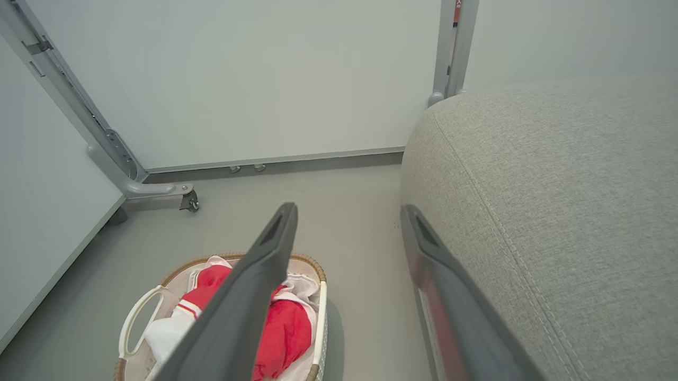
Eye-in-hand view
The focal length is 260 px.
Any idea how far the seat at (556, 201) is from the clothing at (285, 327)? [centimeters] Return JSON.
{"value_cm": 36.8}
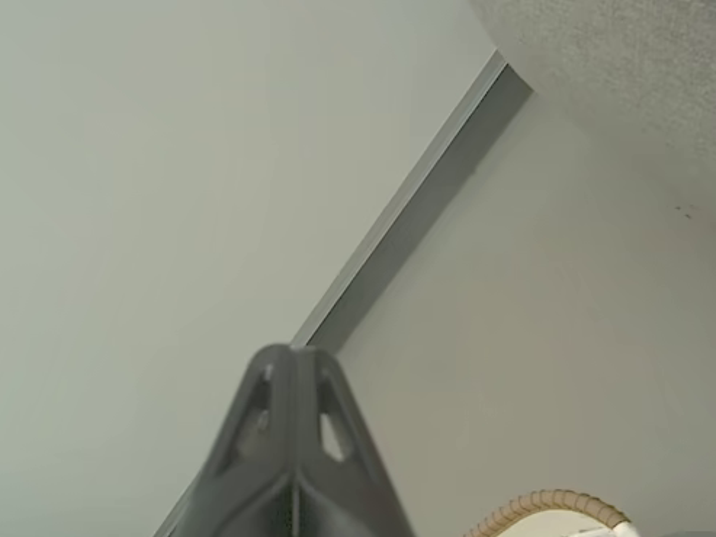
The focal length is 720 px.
Any idea how far point (115, 343) is from point (426, 465)? [centimeters] Return JSON.
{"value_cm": 36.0}
